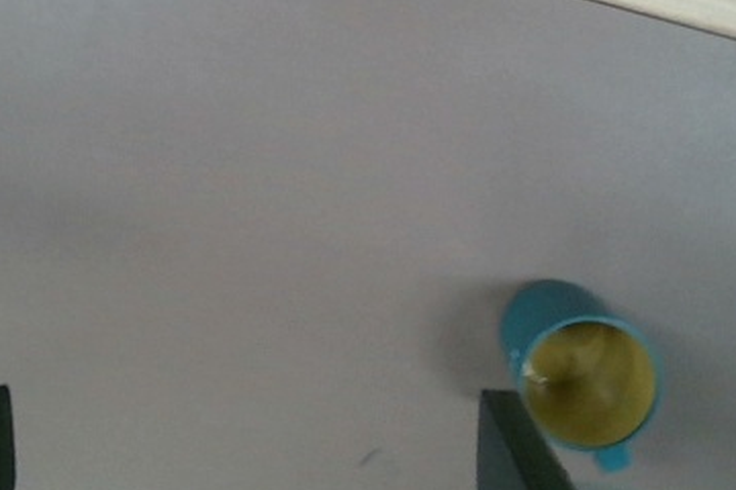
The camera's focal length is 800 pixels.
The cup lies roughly 43.0 cm from the fingertips.
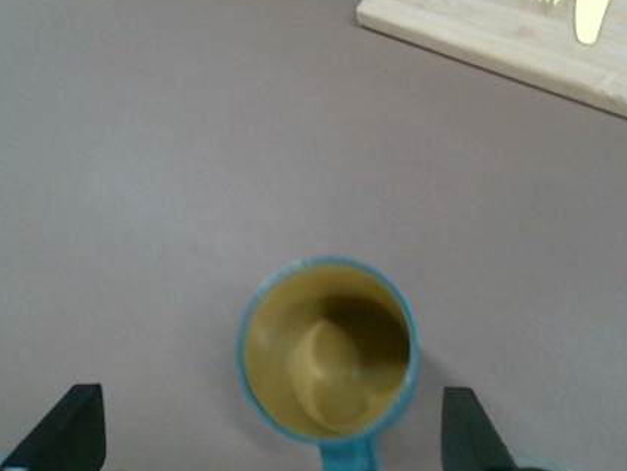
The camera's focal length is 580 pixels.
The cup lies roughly 18.9 cm from the fingertips.
